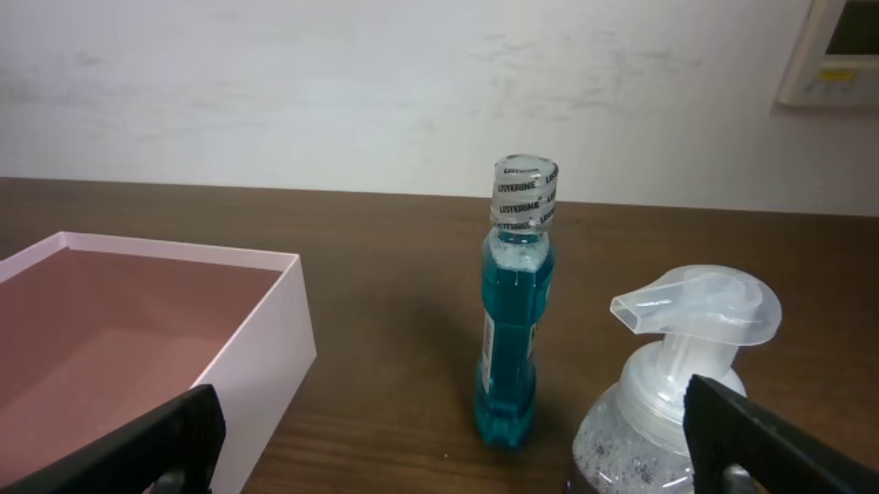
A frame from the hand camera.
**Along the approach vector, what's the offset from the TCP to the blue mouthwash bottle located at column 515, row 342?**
12.2 cm more.

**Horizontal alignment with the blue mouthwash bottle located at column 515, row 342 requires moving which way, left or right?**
That's right.

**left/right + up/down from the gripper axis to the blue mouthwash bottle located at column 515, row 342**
The gripper should go 4.2 cm right and 7.3 cm down.

